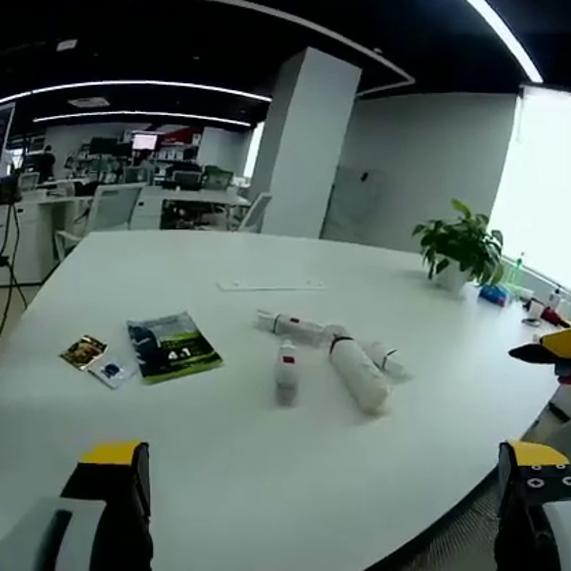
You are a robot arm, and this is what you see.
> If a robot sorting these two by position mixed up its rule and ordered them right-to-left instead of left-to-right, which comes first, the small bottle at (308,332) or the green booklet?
the small bottle
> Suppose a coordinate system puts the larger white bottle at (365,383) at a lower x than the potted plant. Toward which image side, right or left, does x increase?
right
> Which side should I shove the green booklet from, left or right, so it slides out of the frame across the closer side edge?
right
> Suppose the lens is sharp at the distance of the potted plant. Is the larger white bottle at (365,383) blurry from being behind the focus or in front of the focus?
in front of the focus
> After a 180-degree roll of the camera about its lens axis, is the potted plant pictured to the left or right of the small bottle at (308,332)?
left
